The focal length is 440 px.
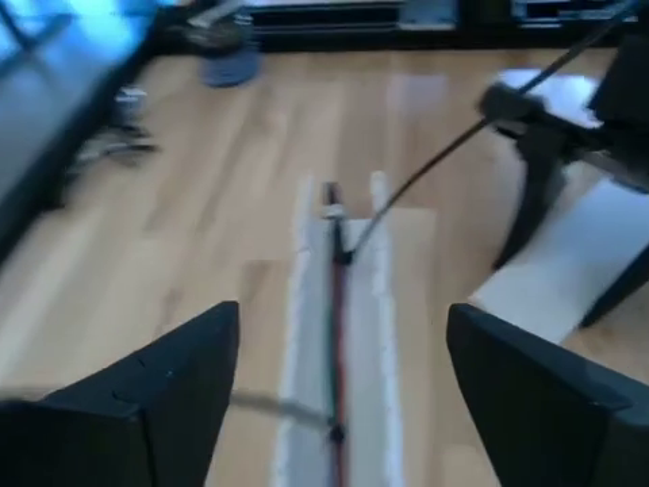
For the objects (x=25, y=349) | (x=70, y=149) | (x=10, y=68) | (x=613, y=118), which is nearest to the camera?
(x=613, y=118)

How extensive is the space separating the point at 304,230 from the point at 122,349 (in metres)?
0.15

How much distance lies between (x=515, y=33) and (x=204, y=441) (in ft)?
1.57

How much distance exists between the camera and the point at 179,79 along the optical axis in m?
0.48

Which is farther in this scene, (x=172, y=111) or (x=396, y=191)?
(x=172, y=111)

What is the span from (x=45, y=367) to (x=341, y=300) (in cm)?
19.3

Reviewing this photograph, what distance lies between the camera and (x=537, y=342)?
82 mm

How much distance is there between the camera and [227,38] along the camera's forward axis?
43.2cm

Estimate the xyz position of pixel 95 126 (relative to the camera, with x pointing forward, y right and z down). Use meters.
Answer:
(0.409, -0.220, -0.112)

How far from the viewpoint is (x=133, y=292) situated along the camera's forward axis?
30.0cm

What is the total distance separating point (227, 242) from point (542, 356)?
0.887ft

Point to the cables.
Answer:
(334, 257)

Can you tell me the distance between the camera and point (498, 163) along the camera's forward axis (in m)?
0.35

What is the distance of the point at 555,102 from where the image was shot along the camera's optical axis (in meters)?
0.38

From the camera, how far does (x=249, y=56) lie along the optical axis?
45.4cm

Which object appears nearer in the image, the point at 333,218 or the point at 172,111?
the point at 333,218

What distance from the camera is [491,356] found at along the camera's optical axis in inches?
3.39

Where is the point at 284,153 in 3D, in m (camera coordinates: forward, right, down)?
(0.382, -0.035, -0.078)
